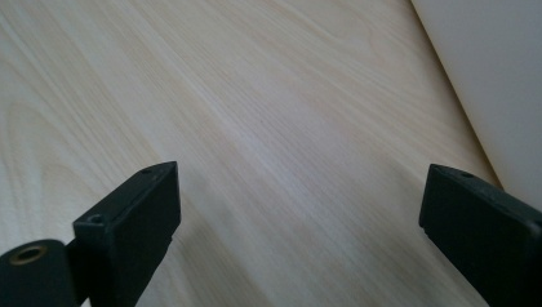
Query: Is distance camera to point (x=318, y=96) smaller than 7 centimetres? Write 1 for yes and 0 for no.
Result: 0
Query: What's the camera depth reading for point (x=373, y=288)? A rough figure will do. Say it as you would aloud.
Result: Ten centimetres
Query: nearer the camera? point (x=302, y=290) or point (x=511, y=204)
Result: Point (x=511, y=204)
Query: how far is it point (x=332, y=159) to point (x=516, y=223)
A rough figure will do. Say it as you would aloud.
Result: Seven centimetres
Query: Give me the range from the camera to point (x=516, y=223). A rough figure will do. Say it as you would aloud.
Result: Six centimetres
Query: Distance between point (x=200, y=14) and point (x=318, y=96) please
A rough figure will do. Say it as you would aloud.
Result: Ten centimetres
